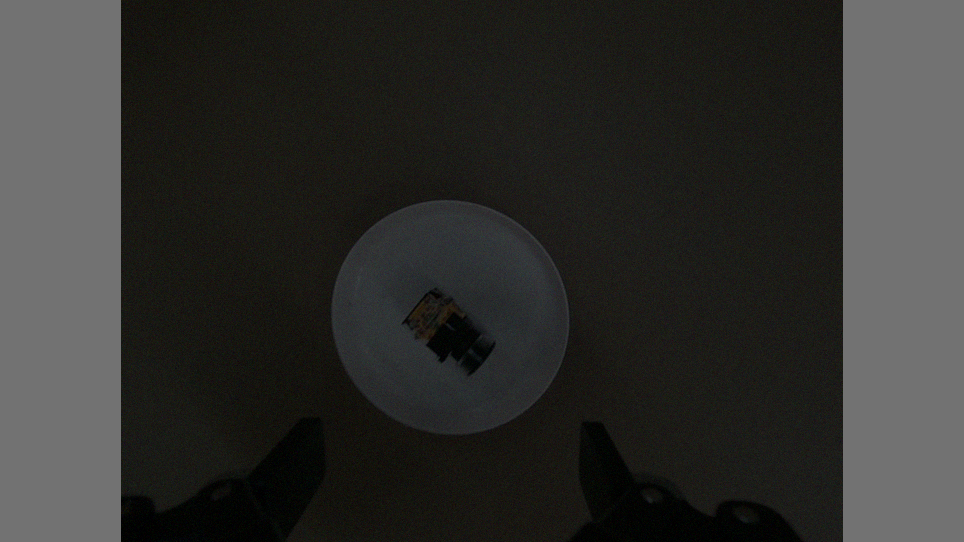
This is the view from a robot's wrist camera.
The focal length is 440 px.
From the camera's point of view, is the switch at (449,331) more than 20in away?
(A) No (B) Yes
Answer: (A) No
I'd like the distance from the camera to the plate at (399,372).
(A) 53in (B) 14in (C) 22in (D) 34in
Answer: (B) 14in
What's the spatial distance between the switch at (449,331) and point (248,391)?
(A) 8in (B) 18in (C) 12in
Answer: (A) 8in
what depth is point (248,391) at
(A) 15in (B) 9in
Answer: (A) 15in
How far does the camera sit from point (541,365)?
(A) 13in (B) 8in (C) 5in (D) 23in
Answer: (A) 13in
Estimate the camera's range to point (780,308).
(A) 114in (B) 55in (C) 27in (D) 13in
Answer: (D) 13in
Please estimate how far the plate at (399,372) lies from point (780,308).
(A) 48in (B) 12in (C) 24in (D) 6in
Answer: (B) 12in
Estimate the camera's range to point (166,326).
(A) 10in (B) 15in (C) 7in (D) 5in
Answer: (B) 15in
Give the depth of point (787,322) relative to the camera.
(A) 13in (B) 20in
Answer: (A) 13in
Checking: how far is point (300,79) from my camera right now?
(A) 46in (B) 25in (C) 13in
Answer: (C) 13in
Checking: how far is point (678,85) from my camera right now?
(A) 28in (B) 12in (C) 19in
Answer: (B) 12in
